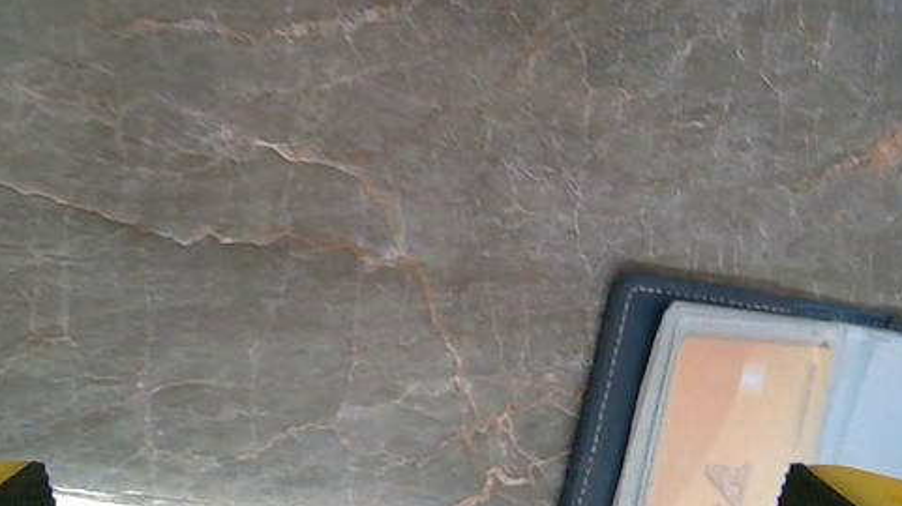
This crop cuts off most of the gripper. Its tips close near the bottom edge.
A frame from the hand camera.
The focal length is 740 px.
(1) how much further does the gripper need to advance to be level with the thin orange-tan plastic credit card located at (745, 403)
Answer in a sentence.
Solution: Projected onto the approach axis, the distance from the fingertips to the thin orange-tan plastic credit card located at (745, 403) comes to 92mm.
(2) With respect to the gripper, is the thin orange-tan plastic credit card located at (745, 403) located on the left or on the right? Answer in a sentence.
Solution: For alignment with the thin orange-tan plastic credit card located at (745, 403), the direction of travel is right.
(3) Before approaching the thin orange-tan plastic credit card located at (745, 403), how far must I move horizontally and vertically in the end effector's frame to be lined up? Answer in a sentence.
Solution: To center the thin orange-tan plastic credit card located at (745, 403) on the tool axis, the gripper moves 90mm to the right and 59mm down.
